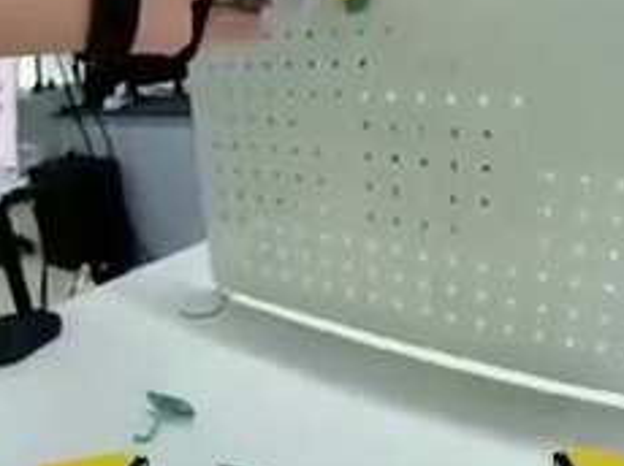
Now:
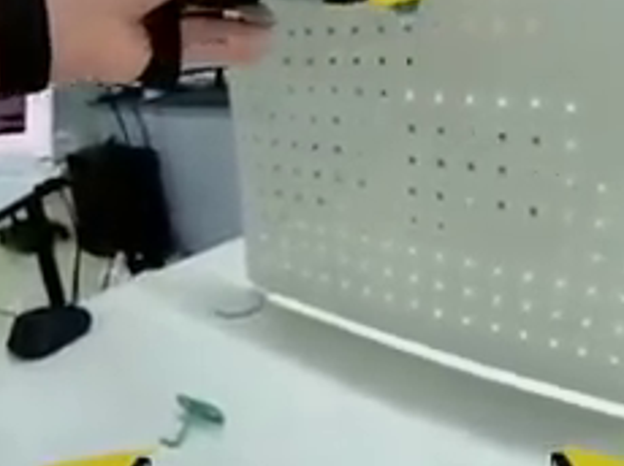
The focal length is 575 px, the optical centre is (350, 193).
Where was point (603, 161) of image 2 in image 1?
[550, 151]
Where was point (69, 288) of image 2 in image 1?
[36, 297]
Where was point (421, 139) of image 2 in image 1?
[376, 137]
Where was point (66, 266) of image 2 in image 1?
[33, 278]
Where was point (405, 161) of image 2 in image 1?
[361, 158]
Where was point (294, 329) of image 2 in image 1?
[259, 326]
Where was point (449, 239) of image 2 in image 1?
[405, 233]
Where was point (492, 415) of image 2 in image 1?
[454, 401]
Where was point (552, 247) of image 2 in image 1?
[504, 236]
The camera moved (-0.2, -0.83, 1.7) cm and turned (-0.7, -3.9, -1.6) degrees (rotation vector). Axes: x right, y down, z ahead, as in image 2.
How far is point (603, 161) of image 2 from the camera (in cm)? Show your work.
In image 1: (550, 151)
Lens distortion: too large to triangulate
Depth by eye ≈ 35.4 cm
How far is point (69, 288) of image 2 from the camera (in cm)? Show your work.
In image 1: (36, 297)
Lens distortion: too large to triangulate
Depth by eye ≈ 253.6 cm
